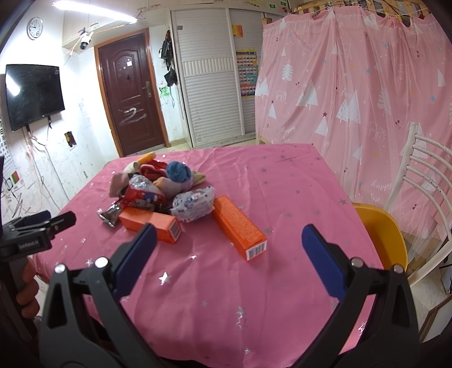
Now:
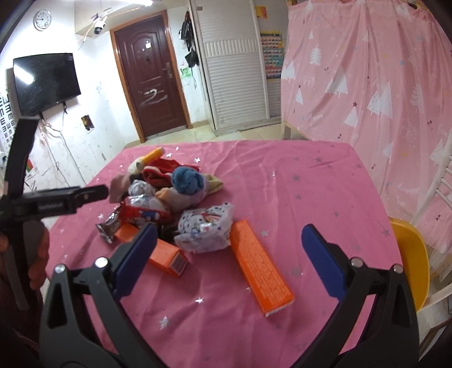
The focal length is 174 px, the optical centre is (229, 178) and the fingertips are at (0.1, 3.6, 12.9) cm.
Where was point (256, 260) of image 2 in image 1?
[235, 217]
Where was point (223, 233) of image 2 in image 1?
[209, 200]
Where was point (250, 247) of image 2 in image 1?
[229, 210]
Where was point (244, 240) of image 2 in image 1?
[224, 206]
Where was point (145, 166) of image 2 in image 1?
[142, 164]
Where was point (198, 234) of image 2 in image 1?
[190, 203]
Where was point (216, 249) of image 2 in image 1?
[204, 214]
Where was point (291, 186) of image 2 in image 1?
[259, 176]
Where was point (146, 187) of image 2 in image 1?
[144, 179]
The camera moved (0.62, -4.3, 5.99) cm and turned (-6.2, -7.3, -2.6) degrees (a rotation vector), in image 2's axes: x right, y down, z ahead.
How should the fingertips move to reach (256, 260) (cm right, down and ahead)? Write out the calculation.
Same point in image 1: (235, 217)
Lens distortion: too large to triangulate
Depth ~ 12.9 cm
Right of the camera ~ 2.2 cm
Down from the camera ~ 6.6 cm
From the fingertips = (right, down, depth) - fingertips = (2.2, 6.6, 12.9) - (0.1, 3.6, 12.9) = (2.1, 3.0, 0.0) cm
Between the fingers? no
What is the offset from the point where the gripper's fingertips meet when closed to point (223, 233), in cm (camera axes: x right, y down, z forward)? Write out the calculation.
Same point in image 1: (209, 200)
Lens distortion: small
Corrected for the turn = (209, 200) rotated by (6.2, 7.3, 2.6) degrees = (231, 181)
Parallax in y = 181 - 233 = -52 px
Pixels from centre = 181 - 178 = 3 px
Depth = (focal length * move down - pixels from centre * move ahead) / parallax = (174 * (-4.3) - 3 * 5.99) / (-52) = (-748.2 - 17.97) / (-52) = -766.17 / (-52) = 14.7 cm
Right of the camera ~ -0.5 cm
Down from the camera ~ 4.8 cm
From the fingertips = (right, down, depth) - fingertips = (-0.5, 4.8, 14.7) - (0.1, 3.6, 12.9) = (-0.6, 1.2, 1.8) cm
Between the fingers? maybe
